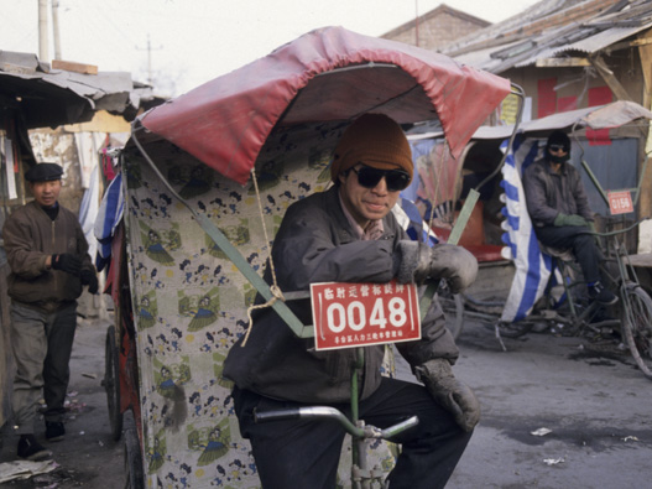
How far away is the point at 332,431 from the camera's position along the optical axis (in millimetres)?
2625

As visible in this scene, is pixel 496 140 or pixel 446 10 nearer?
pixel 496 140

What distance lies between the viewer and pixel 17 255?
5.14m

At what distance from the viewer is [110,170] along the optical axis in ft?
16.6

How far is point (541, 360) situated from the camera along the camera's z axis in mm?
7293

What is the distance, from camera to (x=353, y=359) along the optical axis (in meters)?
2.56

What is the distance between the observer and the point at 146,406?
3.50m

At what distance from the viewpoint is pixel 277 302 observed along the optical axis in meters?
2.27

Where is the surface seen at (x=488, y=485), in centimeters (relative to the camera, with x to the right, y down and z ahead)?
(98, 146, 428)

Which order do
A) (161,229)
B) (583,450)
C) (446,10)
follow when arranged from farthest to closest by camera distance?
(446,10)
(583,450)
(161,229)

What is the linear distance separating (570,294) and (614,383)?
1.35m

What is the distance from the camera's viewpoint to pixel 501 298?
8697 millimetres

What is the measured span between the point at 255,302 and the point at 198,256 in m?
0.92

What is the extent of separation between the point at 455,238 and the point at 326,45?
83 cm

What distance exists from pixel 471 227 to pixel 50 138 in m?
6.97

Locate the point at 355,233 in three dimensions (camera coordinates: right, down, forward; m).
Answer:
(0.11, -0.04, 2.74)

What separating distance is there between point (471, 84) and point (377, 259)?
2.52 feet

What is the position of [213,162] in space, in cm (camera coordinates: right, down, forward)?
(-36, -26, 231)

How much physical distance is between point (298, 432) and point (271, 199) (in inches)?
64.9

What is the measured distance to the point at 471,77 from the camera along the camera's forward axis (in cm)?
254

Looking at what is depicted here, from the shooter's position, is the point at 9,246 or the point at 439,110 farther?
the point at 9,246

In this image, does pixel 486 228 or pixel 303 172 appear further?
pixel 486 228

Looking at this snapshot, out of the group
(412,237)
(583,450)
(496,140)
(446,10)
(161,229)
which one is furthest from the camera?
(446,10)
